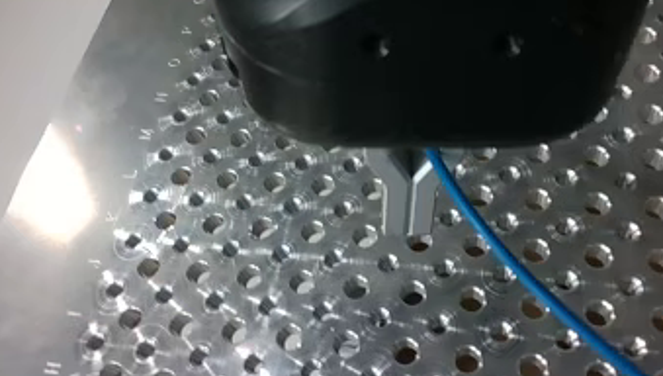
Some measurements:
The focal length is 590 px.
What depth does the camera see the surface at (546, 210) at?
8.2 inches.
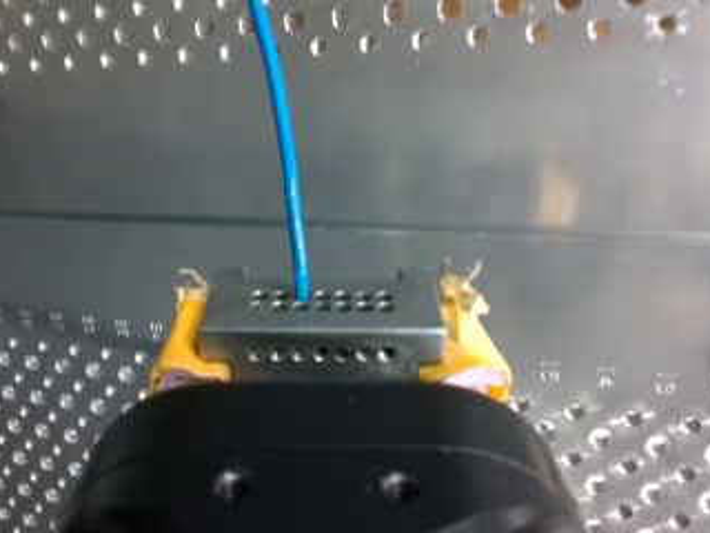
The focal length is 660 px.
What depth does the camera see the connector @ (318, 318) at?
4.6 inches.
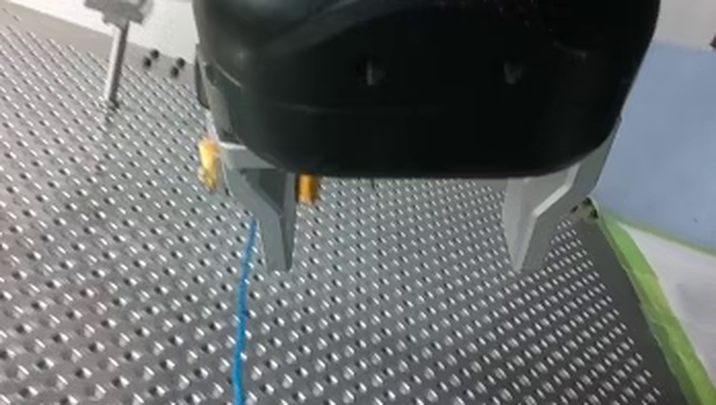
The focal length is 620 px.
What depth does the camera see the surface at (385, 323) at?
18.3 inches.
